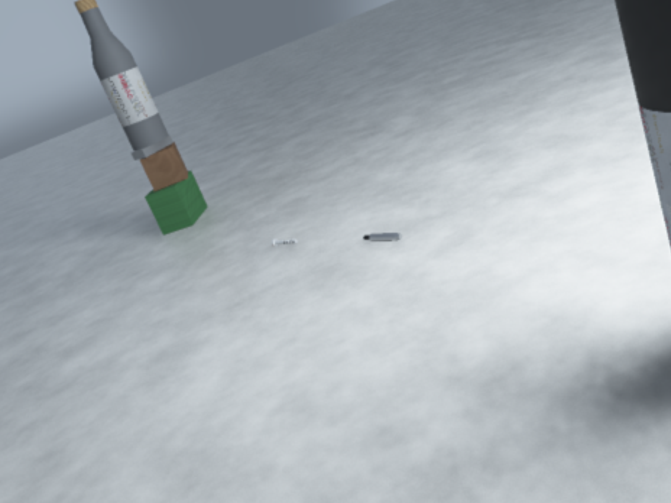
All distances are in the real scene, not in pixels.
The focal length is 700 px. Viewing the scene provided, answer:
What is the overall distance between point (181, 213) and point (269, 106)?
1.108 m

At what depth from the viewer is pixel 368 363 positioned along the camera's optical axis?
0.525m

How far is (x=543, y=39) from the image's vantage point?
149.7 centimetres

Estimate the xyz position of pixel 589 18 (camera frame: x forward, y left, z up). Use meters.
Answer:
(1.537, -0.571, 0.526)

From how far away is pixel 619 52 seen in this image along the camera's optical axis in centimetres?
113.3

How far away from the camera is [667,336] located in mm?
422

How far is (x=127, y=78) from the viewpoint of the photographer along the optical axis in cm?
105.4

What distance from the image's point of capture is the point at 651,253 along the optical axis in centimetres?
51.7

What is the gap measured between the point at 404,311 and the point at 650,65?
312mm

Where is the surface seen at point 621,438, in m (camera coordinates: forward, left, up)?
(0.361, -0.148, -0.097)

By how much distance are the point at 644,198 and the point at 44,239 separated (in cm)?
122.7

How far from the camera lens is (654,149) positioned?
0.337 m

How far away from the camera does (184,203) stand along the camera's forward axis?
3.619 ft

